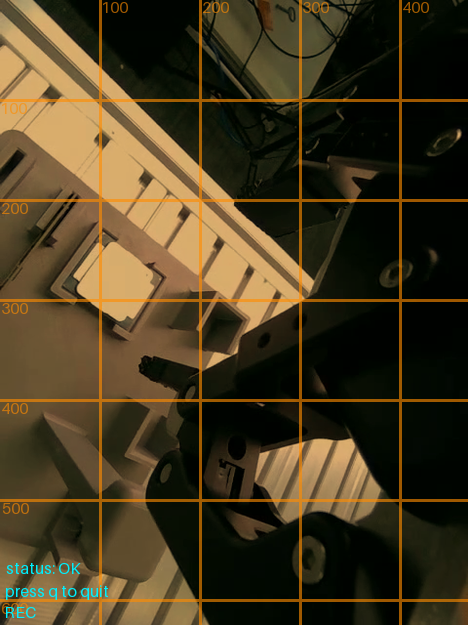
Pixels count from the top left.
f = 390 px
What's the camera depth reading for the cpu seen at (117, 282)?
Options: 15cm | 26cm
26cm
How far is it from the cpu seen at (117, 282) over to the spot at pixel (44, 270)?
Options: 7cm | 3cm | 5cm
5cm
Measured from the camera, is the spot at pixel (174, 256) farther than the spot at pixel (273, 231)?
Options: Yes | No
Yes
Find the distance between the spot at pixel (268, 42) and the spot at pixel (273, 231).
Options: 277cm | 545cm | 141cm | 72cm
141cm
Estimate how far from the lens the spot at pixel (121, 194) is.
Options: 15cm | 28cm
28cm
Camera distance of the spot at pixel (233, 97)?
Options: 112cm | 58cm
112cm
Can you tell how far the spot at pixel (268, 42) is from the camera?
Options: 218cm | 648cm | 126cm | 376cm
126cm
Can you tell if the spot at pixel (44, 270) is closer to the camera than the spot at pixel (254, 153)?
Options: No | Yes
Yes
